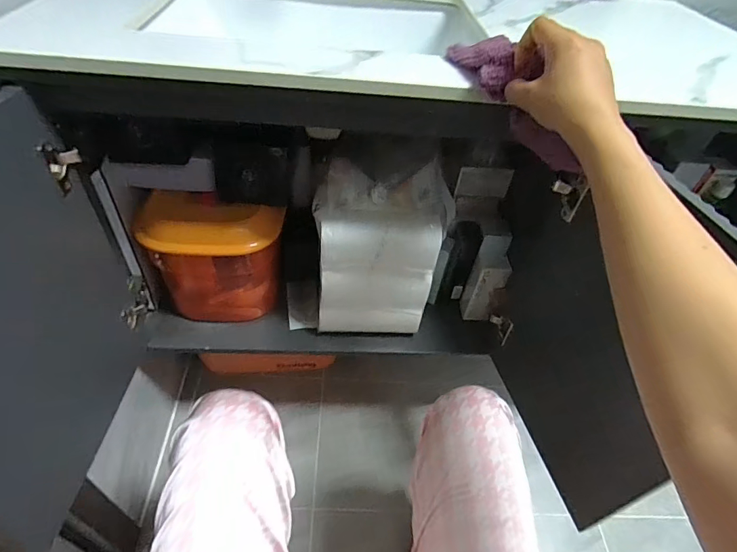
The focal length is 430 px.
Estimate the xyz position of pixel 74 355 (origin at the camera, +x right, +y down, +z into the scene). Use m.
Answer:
(-0.371, 0.100, 0.540)

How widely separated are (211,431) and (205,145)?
391mm

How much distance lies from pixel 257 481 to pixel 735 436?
39.0cm

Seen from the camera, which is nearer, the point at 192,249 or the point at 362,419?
the point at 192,249

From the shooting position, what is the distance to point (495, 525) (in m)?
0.426

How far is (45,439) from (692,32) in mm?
1071

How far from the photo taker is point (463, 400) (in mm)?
521

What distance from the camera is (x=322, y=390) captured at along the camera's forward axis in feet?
3.373

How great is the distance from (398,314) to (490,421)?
0.926ft

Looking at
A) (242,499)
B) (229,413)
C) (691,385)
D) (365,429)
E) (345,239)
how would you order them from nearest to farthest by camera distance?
1. (691,385)
2. (242,499)
3. (229,413)
4. (345,239)
5. (365,429)

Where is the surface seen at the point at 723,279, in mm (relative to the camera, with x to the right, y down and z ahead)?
(211, 2, 255)

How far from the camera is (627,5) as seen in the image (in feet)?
2.365

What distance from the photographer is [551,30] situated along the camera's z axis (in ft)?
1.164

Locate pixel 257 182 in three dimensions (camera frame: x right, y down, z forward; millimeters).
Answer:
(-167, -140, 645)

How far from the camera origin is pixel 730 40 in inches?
24.59

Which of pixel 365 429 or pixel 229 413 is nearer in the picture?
pixel 229 413

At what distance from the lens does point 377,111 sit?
2.072 feet

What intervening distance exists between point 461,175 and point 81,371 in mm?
640

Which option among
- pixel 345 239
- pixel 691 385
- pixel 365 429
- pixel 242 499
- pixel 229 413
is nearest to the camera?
pixel 691 385

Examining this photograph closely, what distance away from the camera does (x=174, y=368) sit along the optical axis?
0.983 meters

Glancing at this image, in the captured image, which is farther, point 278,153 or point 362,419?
point 362,419

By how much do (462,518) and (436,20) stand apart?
731 mm

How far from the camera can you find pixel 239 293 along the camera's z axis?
72.6 centimetres
